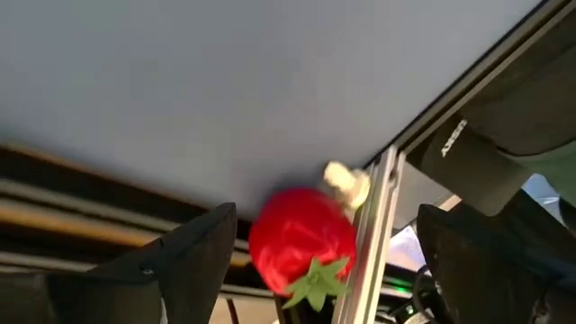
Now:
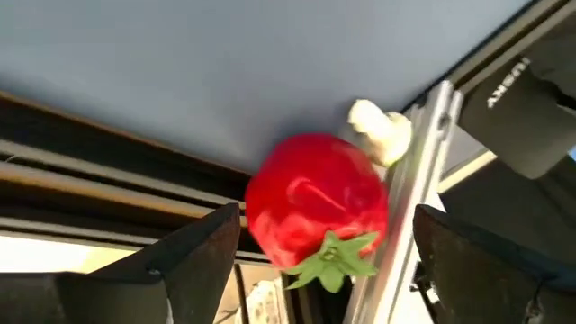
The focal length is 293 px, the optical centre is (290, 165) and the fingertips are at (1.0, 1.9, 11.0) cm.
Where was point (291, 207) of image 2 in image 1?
[285, 242]
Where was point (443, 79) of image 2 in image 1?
[392, 143]
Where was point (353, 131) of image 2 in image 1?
[327, 185]
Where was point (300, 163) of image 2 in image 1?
[290, 210]
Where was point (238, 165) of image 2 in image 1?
[241, 213]
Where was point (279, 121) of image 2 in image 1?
[273, 179]
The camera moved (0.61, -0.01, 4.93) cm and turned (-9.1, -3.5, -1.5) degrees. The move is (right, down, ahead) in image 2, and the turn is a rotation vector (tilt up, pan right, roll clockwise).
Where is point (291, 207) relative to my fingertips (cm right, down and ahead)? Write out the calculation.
Match in image 1: (285, 242)
Lens distortion: small, but there's too little parallax to triangulate reliably
Estimated depth ≈ 11.4 cm
Right of the camera = (x − centre x) × depth ÷ focal length = (291 − 290) × 11.4 ÷ 293 = 0.0 cm
Down from the camera = (y − centre y) × depth ÷ focal length = (207 − 165) × 11.4 ÷ 293 = 1.6 cm
Offset = (right, down, depth) − fingertips = (0.0, 1.6, 11.4) − (1.0, 1.9, 11.0) = (-1.0, -0.3, 0.4) cm
Between the fingers? maybe
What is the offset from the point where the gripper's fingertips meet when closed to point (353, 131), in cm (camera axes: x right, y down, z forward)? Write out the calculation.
Match in image 1: (327, 185)
Lens distortion: small
Without the rotation = (327, 185) rotated by (9.1, 3.5, 1.5) degrees = (346, 140)
Shift in y = 140 − 131 = 9 px, too small to triangulate
Estimated depth ≈ 16.6 cm
Right of the camera = (x − centre x) × depth ÷ focal length = (353 − 290) × 16.6 ÷ 293 = 3.6 cm
Down from the camera = (y − centre y) × depth ÷ focal length = (131 − 165) × 16.6 ÷ 293 = -1.9 cm
Offset = (right, down, depth) − fingertips = (3.6, -1.9, 16.6) − (1.0, 1.9, 11.0) = (2.6, -3.8, 5.6) cm
Between the fingers? no
